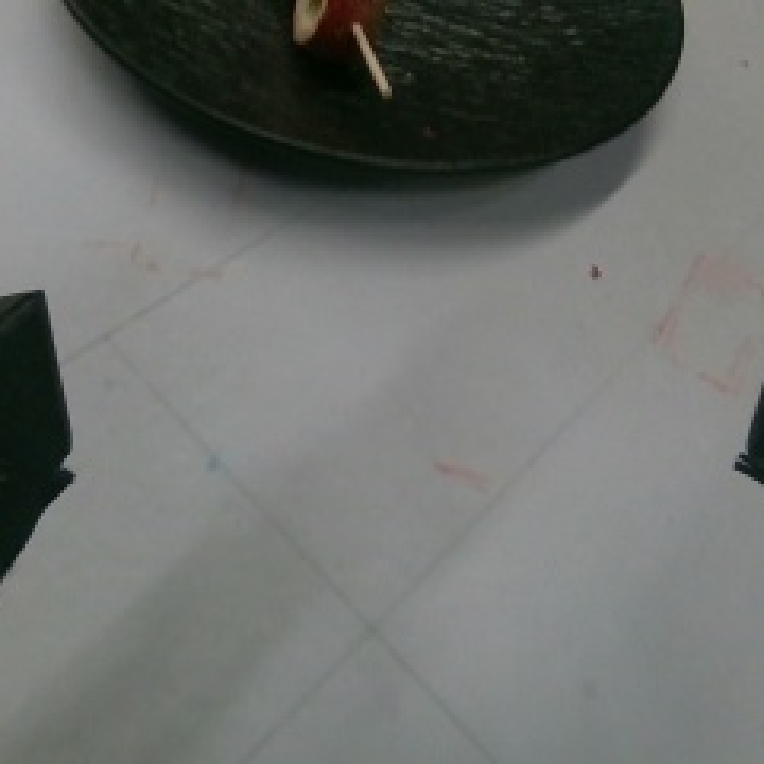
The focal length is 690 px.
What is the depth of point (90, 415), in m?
0.157
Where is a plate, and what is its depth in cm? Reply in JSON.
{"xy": [526, 77], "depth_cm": 22.0}
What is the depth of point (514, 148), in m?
0.189
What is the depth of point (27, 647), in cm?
13.2
